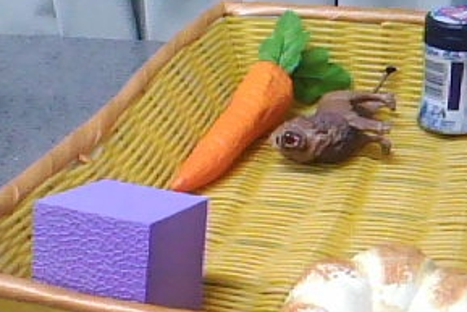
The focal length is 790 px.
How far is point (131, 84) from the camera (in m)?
0.516
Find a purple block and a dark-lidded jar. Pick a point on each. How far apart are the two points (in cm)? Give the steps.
Purple block: pixel (110, 238), depth ≈ 33.8 cm
Dark-lidded jar: pixel (462, 34), depth ≈ 51.2 cm
Gap across the image ≈ 23.9 cm
Depth gap = 51.2 - 33.8 = 17.4 cm
Straight-line distance = sqrt(gap across the image^2 + depth gap^2) = sqrt(23.9^2 + 17.4^2) = 29.6 cm
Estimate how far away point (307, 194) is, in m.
0.503
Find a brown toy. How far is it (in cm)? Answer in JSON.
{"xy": [343, 125], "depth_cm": 51.9}
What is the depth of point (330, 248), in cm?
45.1
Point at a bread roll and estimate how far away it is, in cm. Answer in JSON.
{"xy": [387, 298], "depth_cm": 33.3}
